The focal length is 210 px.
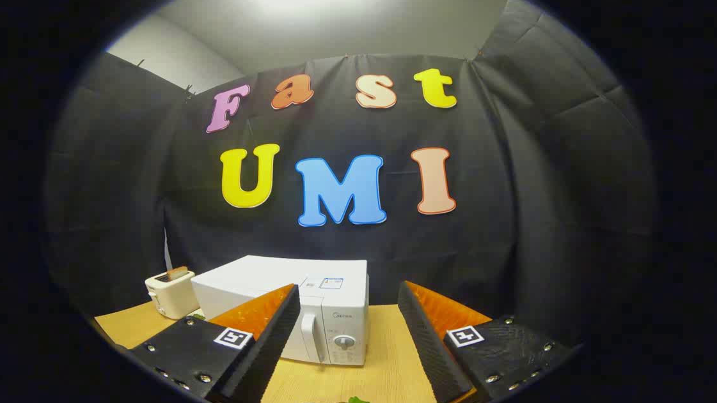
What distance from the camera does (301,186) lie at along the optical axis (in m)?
0.806

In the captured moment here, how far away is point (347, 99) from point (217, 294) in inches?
36.73

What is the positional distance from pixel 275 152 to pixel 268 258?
512 millimetres

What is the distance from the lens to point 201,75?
1160 mm

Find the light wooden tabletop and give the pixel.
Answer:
[384, 375]

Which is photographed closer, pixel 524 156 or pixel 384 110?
pixel 524 156

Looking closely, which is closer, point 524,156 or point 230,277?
point 230,277

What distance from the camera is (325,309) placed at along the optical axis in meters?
0.306

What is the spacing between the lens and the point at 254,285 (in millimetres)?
375

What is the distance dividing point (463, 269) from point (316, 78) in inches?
45.77

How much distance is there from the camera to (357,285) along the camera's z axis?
396 millimetres

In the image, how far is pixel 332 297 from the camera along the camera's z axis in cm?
33.7

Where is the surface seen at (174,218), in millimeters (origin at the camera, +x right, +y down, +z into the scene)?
(-989, 103, 805)

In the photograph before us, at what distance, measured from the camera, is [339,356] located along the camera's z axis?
0.304 meters

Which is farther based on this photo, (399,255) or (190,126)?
(190,126)

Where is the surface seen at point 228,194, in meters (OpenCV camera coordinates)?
(-0.587, -0.039, 0.821)

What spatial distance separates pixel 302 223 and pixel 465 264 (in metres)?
0.657

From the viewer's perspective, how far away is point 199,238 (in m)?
0.803
